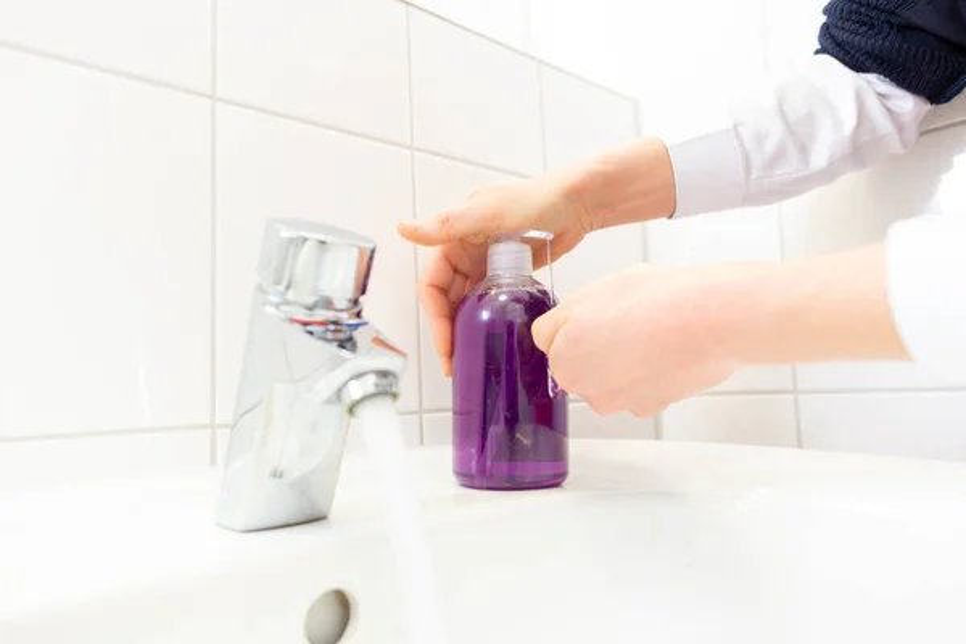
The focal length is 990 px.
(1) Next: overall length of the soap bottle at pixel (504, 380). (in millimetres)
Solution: 160
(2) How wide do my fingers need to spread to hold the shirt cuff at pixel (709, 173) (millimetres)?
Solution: 61
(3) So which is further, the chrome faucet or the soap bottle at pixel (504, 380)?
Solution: soap bottle
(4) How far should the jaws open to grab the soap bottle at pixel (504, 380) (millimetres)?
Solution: 64
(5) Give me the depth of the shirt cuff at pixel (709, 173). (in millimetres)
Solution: 803
